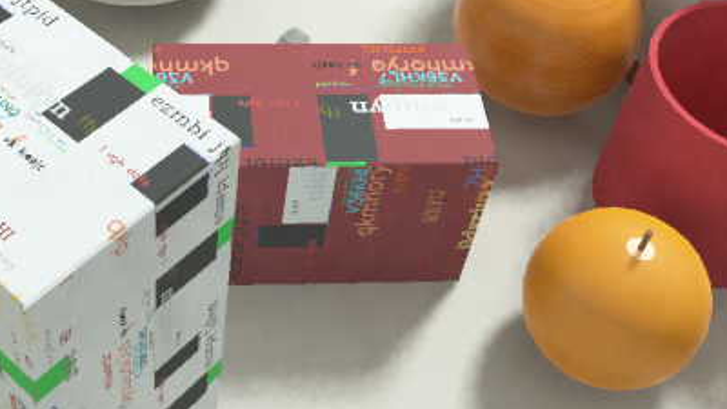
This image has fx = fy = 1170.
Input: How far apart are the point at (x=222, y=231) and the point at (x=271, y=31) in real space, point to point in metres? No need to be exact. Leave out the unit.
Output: 0.29
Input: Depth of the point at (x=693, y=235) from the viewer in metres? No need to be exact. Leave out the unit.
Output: 0.49
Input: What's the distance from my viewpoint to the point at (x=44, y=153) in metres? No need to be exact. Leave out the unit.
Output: 0.26
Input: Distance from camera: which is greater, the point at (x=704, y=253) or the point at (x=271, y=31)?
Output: point at (x=271, y=31)
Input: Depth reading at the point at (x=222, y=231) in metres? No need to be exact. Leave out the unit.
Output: 0.30
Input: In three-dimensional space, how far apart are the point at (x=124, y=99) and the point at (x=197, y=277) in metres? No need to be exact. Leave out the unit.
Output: 0.05
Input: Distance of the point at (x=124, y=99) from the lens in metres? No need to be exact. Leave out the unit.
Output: 0.28
